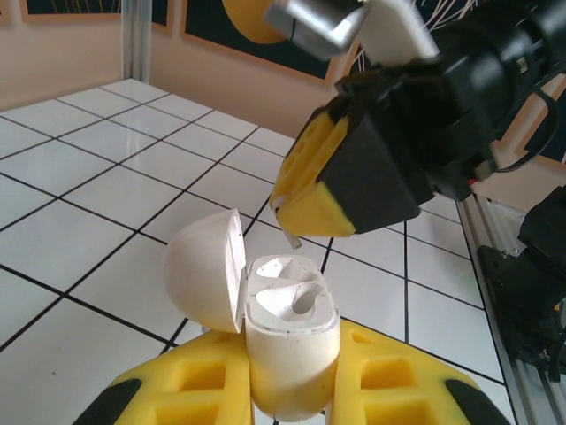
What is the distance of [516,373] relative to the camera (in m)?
0.35

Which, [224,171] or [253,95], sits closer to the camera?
[224,171]

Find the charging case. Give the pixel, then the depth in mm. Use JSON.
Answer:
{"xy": [287, 354], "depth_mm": 67}

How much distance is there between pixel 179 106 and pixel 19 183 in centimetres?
35.1

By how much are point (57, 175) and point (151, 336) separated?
25.5cm

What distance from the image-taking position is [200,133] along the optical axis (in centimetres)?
60.6

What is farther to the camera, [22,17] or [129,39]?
[129,39]

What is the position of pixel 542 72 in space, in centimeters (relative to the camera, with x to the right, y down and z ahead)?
(13.3, -7.3, 17.7)

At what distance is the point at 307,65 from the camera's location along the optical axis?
2.237ft

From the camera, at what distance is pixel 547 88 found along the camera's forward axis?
0.58 metres

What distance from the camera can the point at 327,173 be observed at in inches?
6.24

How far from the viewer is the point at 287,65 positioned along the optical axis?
692 mm

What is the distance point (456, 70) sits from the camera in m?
0.14

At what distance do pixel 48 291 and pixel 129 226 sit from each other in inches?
4.19

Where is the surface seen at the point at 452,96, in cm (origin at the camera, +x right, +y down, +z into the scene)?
(7.0, -4.8, 14.2)

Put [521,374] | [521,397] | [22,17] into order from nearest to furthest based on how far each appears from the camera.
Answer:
[521,397] → [521,374] → [22,17]

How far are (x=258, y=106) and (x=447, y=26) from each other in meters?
0.59

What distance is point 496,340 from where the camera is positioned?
0.38m
